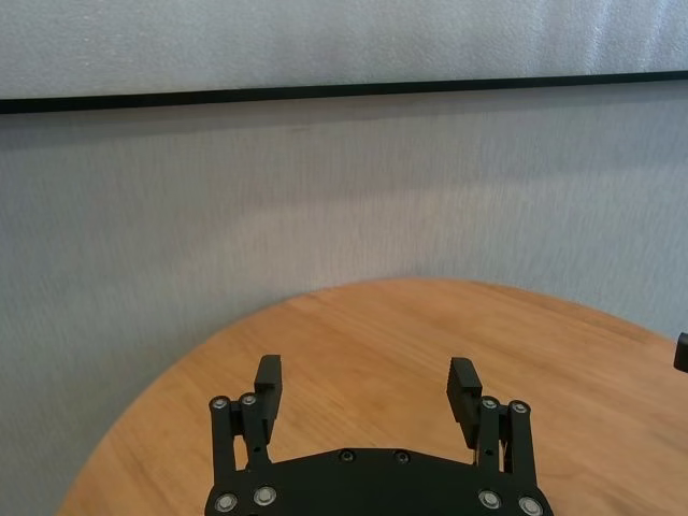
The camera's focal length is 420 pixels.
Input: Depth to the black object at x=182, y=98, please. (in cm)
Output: approximately 37.8cm
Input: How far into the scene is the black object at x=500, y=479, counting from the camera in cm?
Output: approximately 10.2cm
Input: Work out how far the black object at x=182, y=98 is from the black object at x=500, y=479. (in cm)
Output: approximately 38.6cm
